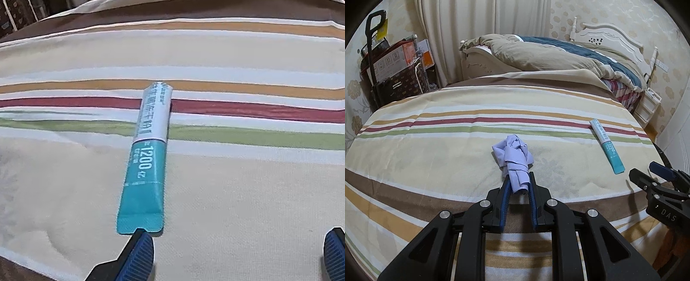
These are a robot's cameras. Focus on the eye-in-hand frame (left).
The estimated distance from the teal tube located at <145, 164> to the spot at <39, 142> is 89 mm.
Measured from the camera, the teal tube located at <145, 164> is 154 mm away.
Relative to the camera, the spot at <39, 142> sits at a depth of 197 mm.
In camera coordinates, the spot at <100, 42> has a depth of 277 mm.
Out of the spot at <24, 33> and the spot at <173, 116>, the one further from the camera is the spot at <24, 33>.
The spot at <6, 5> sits 924 mm from the camera.
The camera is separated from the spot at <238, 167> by 149 mm.
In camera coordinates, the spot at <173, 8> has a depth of 290 mm.
